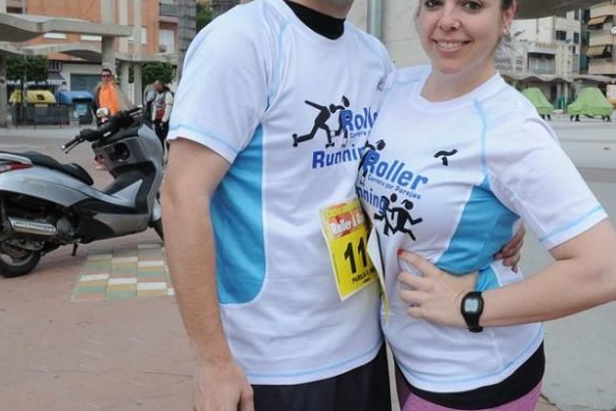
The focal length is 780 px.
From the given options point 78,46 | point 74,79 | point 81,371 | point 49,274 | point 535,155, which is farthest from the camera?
point 74,79

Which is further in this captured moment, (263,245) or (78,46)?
(78,46)

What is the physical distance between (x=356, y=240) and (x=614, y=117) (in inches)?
1781

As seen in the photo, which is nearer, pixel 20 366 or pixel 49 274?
pixel 20 366

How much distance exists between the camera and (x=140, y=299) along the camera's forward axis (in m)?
5.82

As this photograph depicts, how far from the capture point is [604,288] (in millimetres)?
1474

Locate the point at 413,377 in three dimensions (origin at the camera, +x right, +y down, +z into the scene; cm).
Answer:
(23, 37, 171)

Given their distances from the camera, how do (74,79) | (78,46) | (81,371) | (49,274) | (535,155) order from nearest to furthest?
(535,155) → (81,371) → (49,274) → (78,46) → (74,79)

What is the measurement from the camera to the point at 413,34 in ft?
9.64

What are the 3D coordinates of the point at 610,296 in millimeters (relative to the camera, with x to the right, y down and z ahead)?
(574, 173, 1471)

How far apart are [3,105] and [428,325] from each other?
31110mm

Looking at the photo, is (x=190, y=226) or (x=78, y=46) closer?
(x=190, y=226)

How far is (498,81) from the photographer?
5.45 ft

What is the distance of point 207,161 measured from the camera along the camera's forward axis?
5.15ft

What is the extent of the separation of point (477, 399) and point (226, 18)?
95 centimetres

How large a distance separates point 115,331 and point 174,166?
374 centimetres

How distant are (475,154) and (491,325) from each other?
13.6 inches

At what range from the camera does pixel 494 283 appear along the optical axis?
5.42 feet

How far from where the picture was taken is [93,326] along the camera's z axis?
5.18 m

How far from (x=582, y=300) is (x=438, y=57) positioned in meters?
0.58

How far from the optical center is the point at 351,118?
69.3 inches

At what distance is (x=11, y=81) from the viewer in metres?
39.9

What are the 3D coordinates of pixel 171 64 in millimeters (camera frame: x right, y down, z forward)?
(-7650, -7919, 44313)
